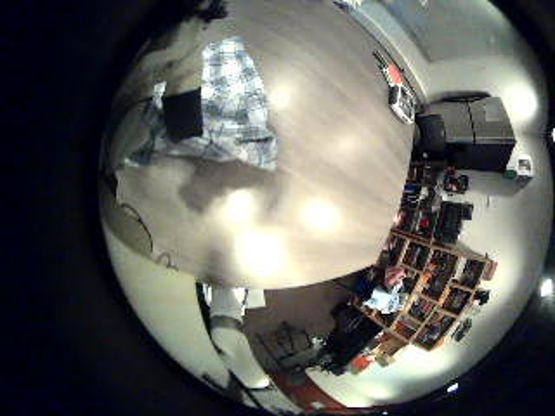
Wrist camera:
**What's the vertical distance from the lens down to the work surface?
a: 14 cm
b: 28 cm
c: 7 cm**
b

